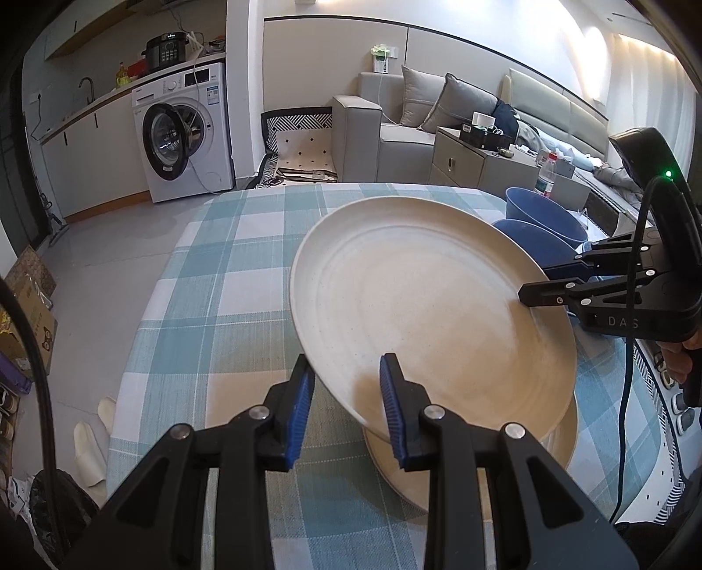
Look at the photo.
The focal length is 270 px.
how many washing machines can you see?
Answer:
there is one washing machine.
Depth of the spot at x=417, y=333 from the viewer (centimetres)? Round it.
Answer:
16 cm
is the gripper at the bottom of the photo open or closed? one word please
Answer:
open
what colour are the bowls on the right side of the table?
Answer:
dark blue
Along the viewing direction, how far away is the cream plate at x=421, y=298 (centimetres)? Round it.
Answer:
17 cm
